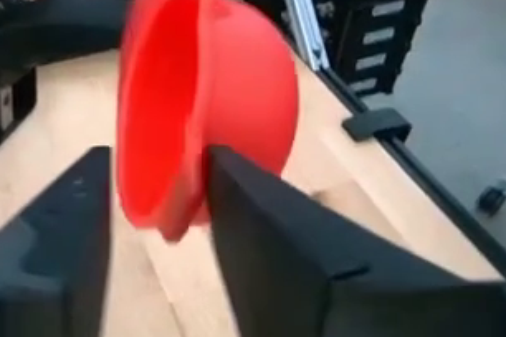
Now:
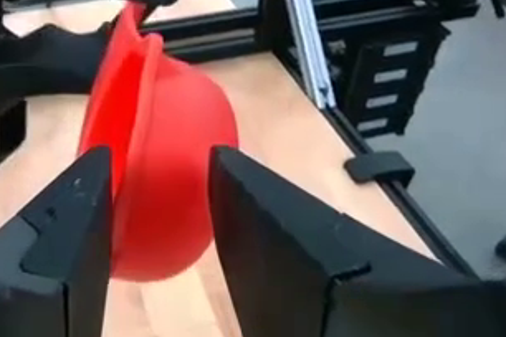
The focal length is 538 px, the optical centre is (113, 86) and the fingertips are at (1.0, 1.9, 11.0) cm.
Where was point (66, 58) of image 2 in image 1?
[82, 16]
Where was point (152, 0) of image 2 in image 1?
out of view
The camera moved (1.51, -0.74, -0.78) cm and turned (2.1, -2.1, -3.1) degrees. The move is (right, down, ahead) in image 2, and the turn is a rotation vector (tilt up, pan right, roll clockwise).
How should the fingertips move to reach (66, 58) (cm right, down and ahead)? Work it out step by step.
Same point in image 1: (82, 16)
Lens distortion: small
Corrected for the turn = (82, 16) rotated by (-2.1, 2.1, 3.1) degrees = (105, 35)
Disparity in x = 105 − 66 = 39 px
Pixels from centre = 105 − 113 = -8 px
Depth = (focal length × move right − pixels from centre × move ahead) / disparity = (538 × 1.51 − (-8) × (-0.78)) / 39 = (812.38 − 6.24) / 39 = 806.14 / 39 = 20.7 cm
Right of the camera = (x − centre x) × depth / focal length = (66 − 113) × 20.7 / 538 = -1.8 cm
Down from the camera = (y − centre y) × depth / focal length = (58 − 86) × 20.7 / 538 = -1.1 cm
Offset = (right, down, depth) − fingertips = (-1.8, -1.1, 20.7) − (1.0, 1.9, 11.0) = (-2.8, -3.0, 9.7) cm
Would the fingertips close on that exact spot? no
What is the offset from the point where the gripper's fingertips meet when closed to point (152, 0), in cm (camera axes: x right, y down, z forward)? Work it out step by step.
Same point in image 1: out of view, so can't triangulate
Depth ≈ 18.6 cm
Right of the camera = (x − centre x) × depth / focal length = (152 − 113) × 18.6 / 538 = 1.3 cm
Down from the camera = (y − centre y) × depth / focal length = (0 − 86) × 18.6 / 538 = -3.0 cm
Offset = (right, down, depth) − fingertips = (1.3, -3.0, 18.6) − (1.0, 1.9, 11.0) = (0.3, -4.9, 7.6) cm
Would the fingertips close on that exact spot? no
